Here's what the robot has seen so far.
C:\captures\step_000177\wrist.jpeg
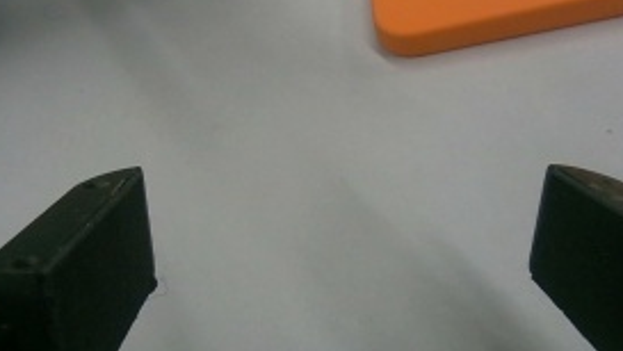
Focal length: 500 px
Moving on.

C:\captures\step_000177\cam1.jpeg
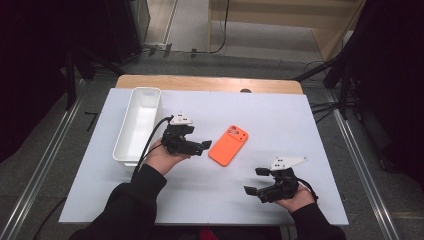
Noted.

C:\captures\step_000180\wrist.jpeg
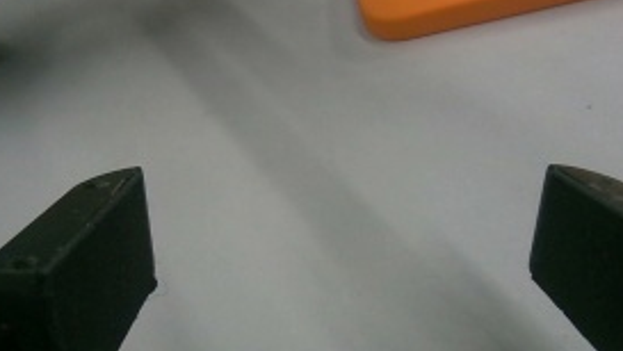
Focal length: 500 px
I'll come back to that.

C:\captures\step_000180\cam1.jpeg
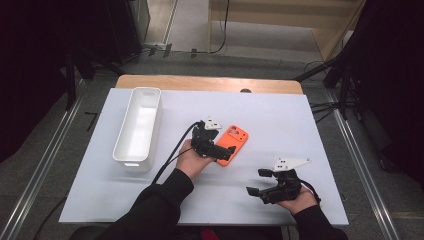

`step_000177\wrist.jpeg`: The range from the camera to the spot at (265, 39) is 21.0 cm.
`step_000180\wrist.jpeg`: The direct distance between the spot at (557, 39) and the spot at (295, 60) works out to 9.2 cm.
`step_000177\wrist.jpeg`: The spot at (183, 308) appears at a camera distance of 15.1 cm.
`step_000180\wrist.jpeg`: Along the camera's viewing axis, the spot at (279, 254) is 15.1 cm out.
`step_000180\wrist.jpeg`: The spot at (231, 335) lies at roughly 14.1 cm from the camera.
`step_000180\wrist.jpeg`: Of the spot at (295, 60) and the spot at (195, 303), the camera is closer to the spot at (195, 303).
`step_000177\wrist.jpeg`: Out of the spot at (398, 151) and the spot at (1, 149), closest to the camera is the spot at (398, 151).
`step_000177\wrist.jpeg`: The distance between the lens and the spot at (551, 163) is 14.4 cm.
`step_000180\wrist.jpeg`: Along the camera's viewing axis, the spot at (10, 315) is 6.3 cm out.
